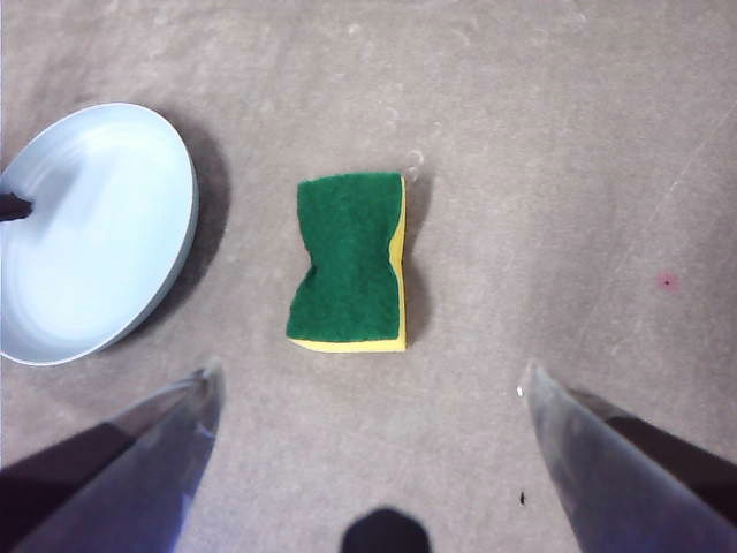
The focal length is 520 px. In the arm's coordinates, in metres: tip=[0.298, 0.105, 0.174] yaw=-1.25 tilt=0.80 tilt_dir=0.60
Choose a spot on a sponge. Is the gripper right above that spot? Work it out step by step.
Sponge: pixel (349, 298)
Spot straight below the gripper: (458, 434)
Gap right in the picture: about -0.052 m
Gap up in the picture: about 0.069 m
Picture right, in the arm's axes = (cos(yaw), sin(yaw)) = (cos(-1.25), sin(-1.25)) = (0.315, -0.949)
Picture up, in the arm's axes = (-sin(yaw), cos(yaw)) = (0.949, 0.315)
Move = gap right * picture right + gap up * picture up = -0.052 * (0.315, -0.949) + 0.069 * (0.949, 0.315) = (0.049, 0.071) m
Goal = tip + move = (0.298, 0.105) + (0.049, 0.071) = (0.347, 0.176) m
Distance to move = sqrt(0.049^2 + 0.071^2) = 0.086 m
Lined up (within 0.02 m)? 0.086 >= 0.02, so no
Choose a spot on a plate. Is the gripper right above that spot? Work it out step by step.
Plate: pixel (98, 252)
Spot straight below the gripper: (458, 434)
Gap right in the picture: about -0.260 m
Gap up in the picture: about 0.134 m
Picture right, in the arm's axes = (cos(yaw), sin(yaw)) = (cos(-1.25), sin(-1.25)) = (0.315, -0.949)
Picture up, in the arm's axes = (-sin(yaw), cos(yaw)) = (0.949, 0.315)
Move = gap right * picture right + gap up * picture up = -0.260 * (0.315, -0.949) + 0.134 * (0.949, 0.315) = (0.045, 0.289) m
Goal = tip + move = (0.298, 0.105) + (0.045, 0.289) = (0.343, 0.394) m
Distance to move = sqrt(0.045^2 + 0.289^2) = 0.292 m
Lined up (within 0.02 m)? 0.292 >= 0.02, so no
